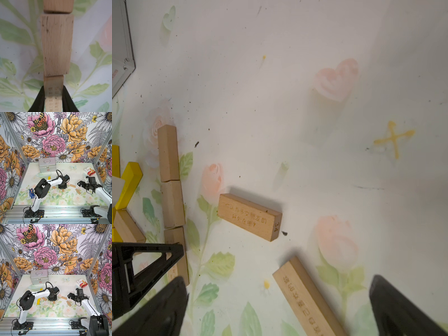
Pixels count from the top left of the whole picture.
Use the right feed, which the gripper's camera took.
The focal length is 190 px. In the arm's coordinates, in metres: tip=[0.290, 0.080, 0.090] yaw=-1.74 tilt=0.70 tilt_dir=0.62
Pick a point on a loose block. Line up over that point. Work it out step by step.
Loose block: at (307, 299)
Going straight down, the gripper lands at: (327, 237)
Error right in the image ≈ -0.013 m
Error up in the image ≈ -0.048 m
Image right, in the arm's axes = (cos(yaw), sin(yaw)) = (cos(-1.74), sin(-1.74)) = (-0.168, -0.986)
Image up, in the arm's axes = (-sin(yaw), cos(yaw)) = (0.986, -0.168)
Move = error right × image right + error up × image up = -0.013 × (-0.168, -0.986) + (-0.048) × (0.986, -0.168) = (-0.045, 0.021) m
Goal = tip + move = (0.290, 0.080) + (-0.045, 0.021) = (0.245, 0.101) m
Length of the move = √((-0.045)² + 0.021²) = 0.050 m
Lined up before the move (within 0.02 m)? 0.050 ≥ 0.02, so no
